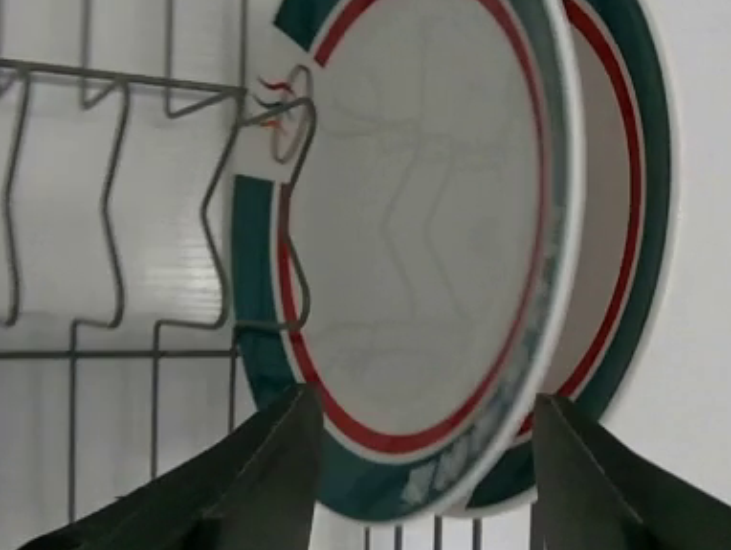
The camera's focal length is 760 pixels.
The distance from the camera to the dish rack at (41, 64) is 0.316 m.
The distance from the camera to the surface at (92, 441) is 0.322 m.
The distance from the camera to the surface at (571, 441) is 0.109 m.
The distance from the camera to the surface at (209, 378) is 0.336 m.
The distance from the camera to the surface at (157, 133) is 0.331 m.
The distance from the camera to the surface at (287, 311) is 0.299 m.
